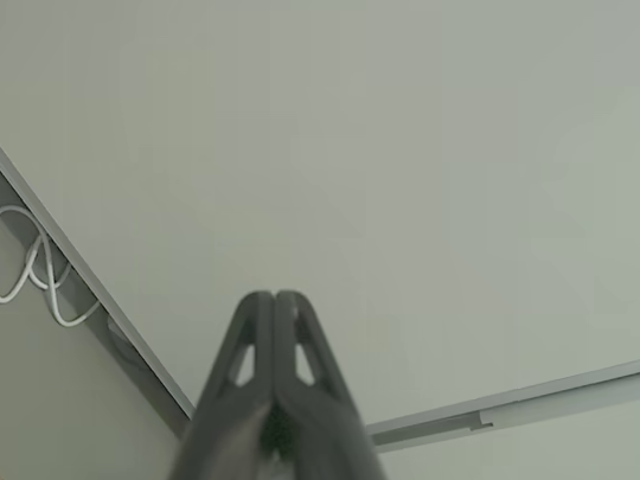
[request] Which lies at the greater depth: the spot at [518, 352] or the spot at [194, 112]?
Options: the spot at [518, 352] | the spot at [194, 112]
[reply] the spot at [518, 352]
[request] Which lies at the greater depth: the spot at [12, 120] or the spot at [203, 302]?
Options: the spot at [12, 120] | the spot at [203, 302]
[reply] the spot at [203, 302]
[request] Which lies at the greater depth: the spot at [513, 353] or the spot at [0, 307]?
Options: the spot at [513, 353] | the spot at [0, 307]
[reply] the spot at [513, 353]
[request] Please report the distance between the lens and the spot at [241, 104].
Options: 45.7 centimetres | 92.3 centimetres | 131.2 centimetres | 64.9 centimetres
[reply] 64.9 centimetres
[request] Report the point-to-point distance between the spot at [241, 104] and the spot at [513, 353].
Options: 105.6 centimetres | 220.2 centimetres | 50.6 centimetres
[reply] 50.6 centimetres
